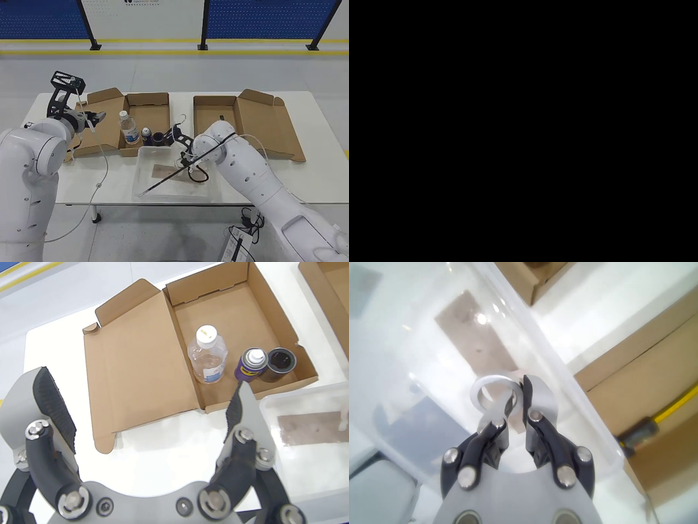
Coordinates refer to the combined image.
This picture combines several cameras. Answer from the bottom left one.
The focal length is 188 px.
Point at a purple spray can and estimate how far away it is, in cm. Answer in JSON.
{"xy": [250, 364], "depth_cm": 32.6}
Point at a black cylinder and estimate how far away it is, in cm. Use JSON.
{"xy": [282, 364], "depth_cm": 34.8}
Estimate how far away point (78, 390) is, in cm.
52.8
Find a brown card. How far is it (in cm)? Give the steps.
Position in the image: (309, 427)
Endpoints: (336, 411), (338, 443)
Span in pixels = sqrt((338 - 336)**2 + (443 - 411)**2) = 32 px
Physical span ~ 6.0 cm
Distance = focal length * physical span / span in pixels = 188 * 6.0 / 32 = 35.2 cm
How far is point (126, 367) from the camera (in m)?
0.47
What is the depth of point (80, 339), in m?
0.57
